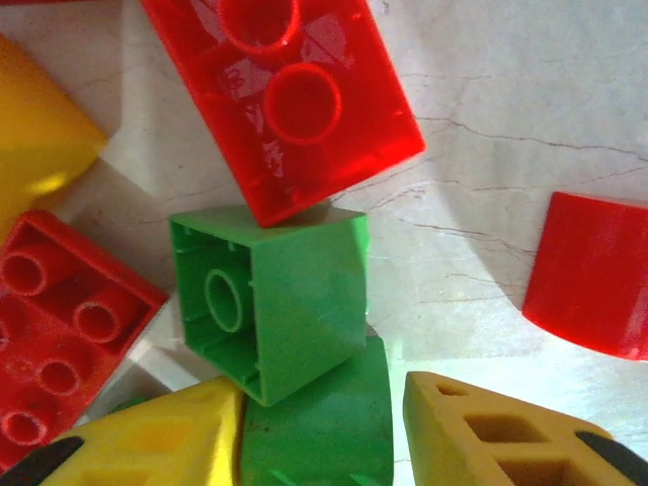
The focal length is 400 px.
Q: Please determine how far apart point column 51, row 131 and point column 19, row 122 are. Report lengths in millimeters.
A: 6 mm
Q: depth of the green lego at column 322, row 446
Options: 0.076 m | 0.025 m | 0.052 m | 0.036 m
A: 0.076 m
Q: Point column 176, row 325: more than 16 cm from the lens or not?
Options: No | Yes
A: No
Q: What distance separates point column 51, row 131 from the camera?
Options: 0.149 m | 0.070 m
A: 0.070 m
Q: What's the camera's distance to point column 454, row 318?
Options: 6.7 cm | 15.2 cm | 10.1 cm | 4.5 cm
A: 10.1 cm
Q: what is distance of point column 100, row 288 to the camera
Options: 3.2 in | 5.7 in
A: 3.2 in
